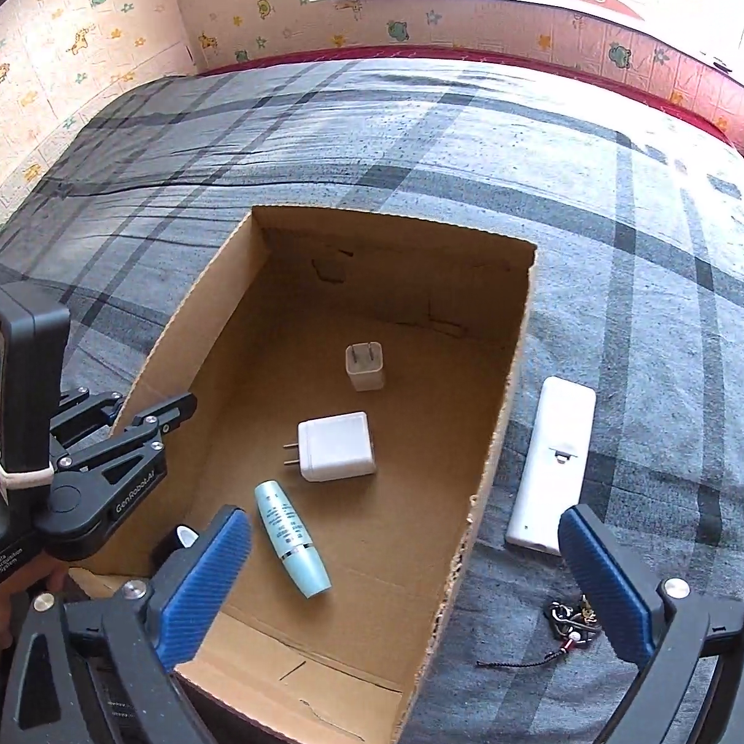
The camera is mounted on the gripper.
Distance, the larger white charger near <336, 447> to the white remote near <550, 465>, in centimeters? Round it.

They're about 15 centimeters apart.

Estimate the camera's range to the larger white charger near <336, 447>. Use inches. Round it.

The larger white charger near <336, 447> sits about 10 inches away.

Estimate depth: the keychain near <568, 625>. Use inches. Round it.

Close to 8 inches.

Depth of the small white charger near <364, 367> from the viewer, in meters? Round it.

Somewhere near 0.28 meters.

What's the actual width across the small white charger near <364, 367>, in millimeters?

The small white charger near <364, 367>: about 29 millimeters.

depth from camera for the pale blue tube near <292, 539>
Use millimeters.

I'd say 229 millimeters.

